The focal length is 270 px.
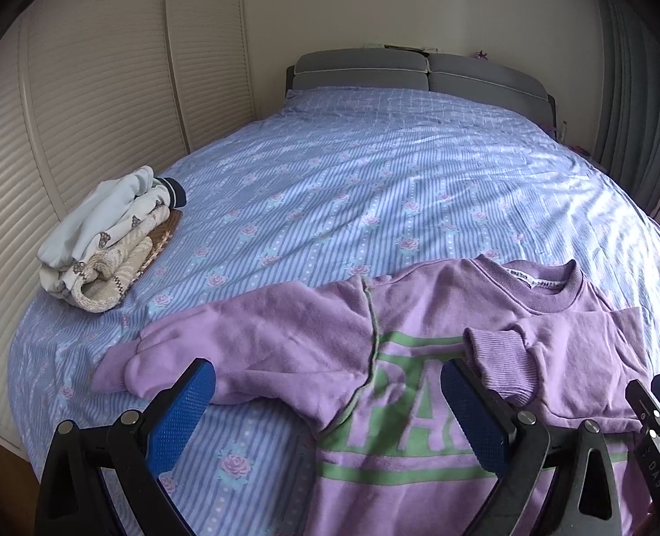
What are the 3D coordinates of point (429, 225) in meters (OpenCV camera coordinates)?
(0.128, -0.055, 0.333)

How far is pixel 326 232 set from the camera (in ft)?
1.11

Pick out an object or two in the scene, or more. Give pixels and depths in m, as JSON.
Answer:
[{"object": "purple sweatshirt", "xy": [411, 337], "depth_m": 0.213}, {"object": "grey headboard", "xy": [420, 71], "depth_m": 1.347}, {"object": "blue floral bedsheet", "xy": [376, 182], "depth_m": 0.424}]

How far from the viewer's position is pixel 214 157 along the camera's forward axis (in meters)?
0.67

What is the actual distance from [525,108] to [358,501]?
79.48 inches

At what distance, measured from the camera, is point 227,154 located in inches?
26.10

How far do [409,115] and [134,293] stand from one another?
1.12 meters

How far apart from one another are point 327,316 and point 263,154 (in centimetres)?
51.0

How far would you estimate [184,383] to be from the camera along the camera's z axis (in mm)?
85

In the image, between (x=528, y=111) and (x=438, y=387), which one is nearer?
(x=438, y=387)

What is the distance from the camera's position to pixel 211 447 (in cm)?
16.0

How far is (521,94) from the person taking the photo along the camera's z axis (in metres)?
1.18

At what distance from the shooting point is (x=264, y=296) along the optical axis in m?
0.25

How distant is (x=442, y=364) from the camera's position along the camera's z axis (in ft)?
0.61

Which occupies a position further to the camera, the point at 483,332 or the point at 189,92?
the point at 189,92

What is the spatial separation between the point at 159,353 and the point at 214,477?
0.11 m

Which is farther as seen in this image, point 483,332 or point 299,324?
point 299,324

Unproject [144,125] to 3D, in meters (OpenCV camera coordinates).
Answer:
(-0.959, -0.762, 1.037)
